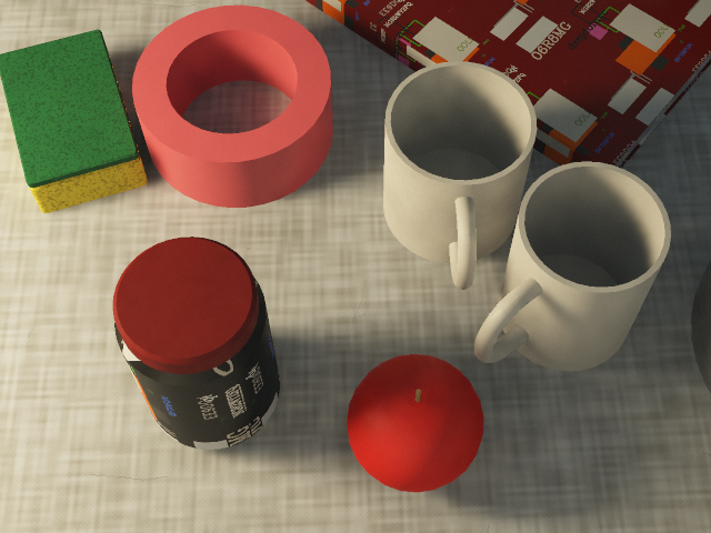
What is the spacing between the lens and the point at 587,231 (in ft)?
1.96

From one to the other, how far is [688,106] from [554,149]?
0.10 metres

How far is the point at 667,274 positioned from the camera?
0.62 meters

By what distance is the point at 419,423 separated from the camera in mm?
514

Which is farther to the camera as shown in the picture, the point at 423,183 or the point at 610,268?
the point at 610,268

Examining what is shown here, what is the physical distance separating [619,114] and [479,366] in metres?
0.18

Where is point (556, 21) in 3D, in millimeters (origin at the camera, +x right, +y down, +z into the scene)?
(128, -156, 685)

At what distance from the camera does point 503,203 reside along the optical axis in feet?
1.92

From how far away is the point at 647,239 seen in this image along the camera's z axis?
1.825ft

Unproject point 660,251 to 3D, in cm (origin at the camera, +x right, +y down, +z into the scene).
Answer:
(15.0, -0.7, 52.7)

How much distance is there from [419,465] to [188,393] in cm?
11.5

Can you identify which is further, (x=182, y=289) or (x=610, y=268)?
(x=610, y=268)

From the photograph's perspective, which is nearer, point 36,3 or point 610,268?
point 610,268

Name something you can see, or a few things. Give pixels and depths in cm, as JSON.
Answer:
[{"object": "sponge", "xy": [70, 121], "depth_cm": 63.5}, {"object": "jar", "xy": [198, 341], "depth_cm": 48.0}]

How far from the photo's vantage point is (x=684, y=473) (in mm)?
565

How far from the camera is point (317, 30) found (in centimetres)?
71.1

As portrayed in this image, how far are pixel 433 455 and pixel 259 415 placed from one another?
9.8 centimetres

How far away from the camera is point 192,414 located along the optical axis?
0.52 meters
